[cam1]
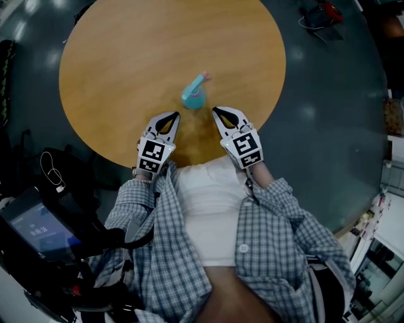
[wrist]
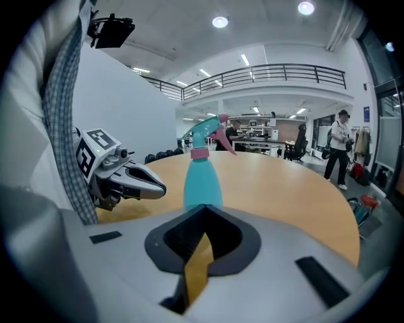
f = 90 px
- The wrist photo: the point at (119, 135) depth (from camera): 1.60 m
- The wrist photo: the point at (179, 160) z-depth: 0.61 m
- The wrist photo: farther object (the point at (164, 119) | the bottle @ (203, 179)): the point at (164, 119)
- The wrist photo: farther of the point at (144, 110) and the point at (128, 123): the point at (144, 110)
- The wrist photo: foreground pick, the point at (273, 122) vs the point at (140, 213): the point at (140, 213)
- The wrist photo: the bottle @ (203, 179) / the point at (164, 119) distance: 3.12 m
